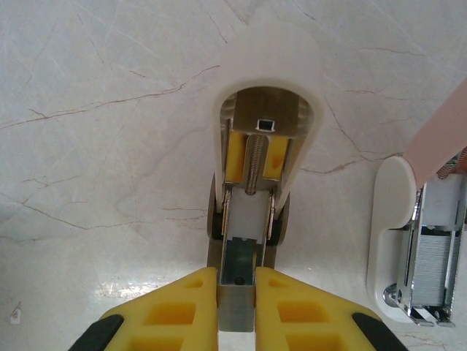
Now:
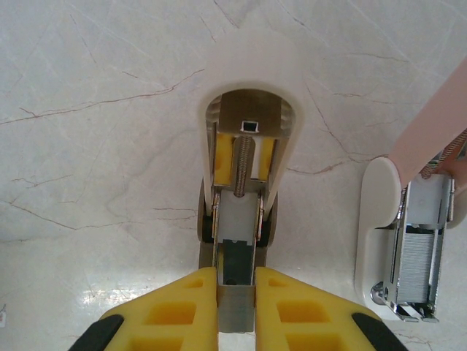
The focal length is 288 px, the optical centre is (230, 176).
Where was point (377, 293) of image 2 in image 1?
[390, 295]
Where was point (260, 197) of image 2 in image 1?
[272, 196]
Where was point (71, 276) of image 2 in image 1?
[82, 275]
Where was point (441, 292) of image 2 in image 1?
[457, 295]
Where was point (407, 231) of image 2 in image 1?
[422, 232]
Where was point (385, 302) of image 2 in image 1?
[398, 304]
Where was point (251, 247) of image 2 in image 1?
[261, 246]
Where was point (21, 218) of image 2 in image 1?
[33, 218]
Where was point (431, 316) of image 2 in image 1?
[447, 320]
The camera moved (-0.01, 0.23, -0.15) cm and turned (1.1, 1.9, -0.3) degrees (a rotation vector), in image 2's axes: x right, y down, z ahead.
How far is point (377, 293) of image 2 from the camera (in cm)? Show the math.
In image 1: (390, 295)
Lens distortion: small
Without the rotation = (390, 295) rotated by (-1.1, -1.9, 0.3) degrees = (378, 300)
Disparity in y = 300 − 293 = 7 px, too small to triangulate
Estimated depth ≈ 11.5 cm
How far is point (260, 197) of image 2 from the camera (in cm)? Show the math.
In image 1: (272, 196)
Lens distortion: small
Without the rotation = (272, 196) rotated by (-1.1, -1.9, 0.3) degrees = (262, 202)
Disparity in y = 202 − 197 = 5 px, too small to triangulate
Estimated depth ≈ 9.7 cm
